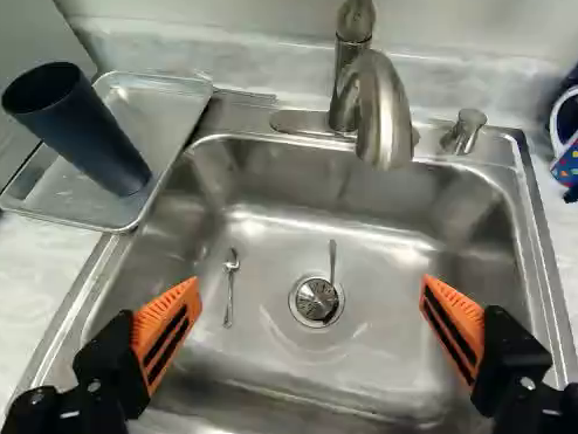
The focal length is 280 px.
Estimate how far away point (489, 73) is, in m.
0.44
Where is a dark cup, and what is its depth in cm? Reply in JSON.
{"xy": [56, 82], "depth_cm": 33.2}
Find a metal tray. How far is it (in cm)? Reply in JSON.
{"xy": [158, 109], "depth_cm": 53.1}
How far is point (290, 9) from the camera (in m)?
0.44
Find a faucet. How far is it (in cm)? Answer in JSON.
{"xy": [369, 97], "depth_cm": 24.4}
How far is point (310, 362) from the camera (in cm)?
51.7
